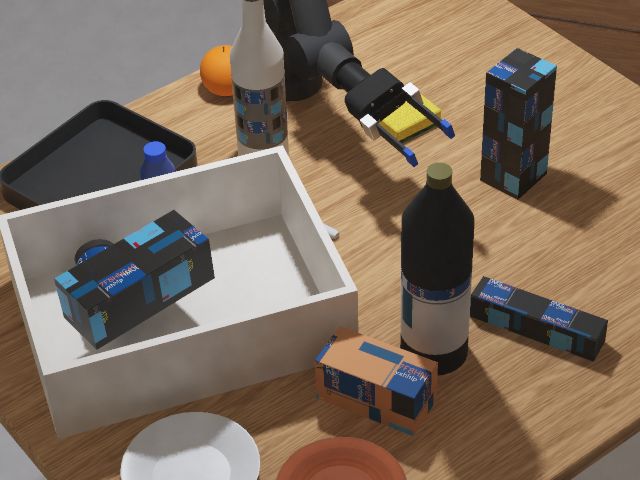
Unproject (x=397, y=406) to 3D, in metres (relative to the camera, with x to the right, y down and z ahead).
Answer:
(0.095, 0.204, 1.927)

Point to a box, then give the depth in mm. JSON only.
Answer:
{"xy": [376, 380], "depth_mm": 1923}

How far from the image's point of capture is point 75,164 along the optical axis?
2.338 m

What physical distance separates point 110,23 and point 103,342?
2.346m

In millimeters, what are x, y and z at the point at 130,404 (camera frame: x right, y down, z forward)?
(-237, 206, 1966)

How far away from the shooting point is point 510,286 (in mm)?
2074

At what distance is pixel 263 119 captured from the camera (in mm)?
2255

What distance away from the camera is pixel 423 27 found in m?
2.565

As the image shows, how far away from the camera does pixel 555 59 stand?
2493 millimetres

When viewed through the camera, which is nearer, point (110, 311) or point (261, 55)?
point (110, 311)

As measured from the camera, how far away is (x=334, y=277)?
6.635 feet

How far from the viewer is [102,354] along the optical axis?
1903 millimetres

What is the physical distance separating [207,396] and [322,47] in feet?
1.807

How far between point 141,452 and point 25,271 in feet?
1.194

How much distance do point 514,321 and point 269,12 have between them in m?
0.624

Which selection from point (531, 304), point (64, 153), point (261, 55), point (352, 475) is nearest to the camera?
point (352, 475)

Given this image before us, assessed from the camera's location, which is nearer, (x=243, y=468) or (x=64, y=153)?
(x=243, y=468)

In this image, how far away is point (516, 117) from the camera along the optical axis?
7.092 feet
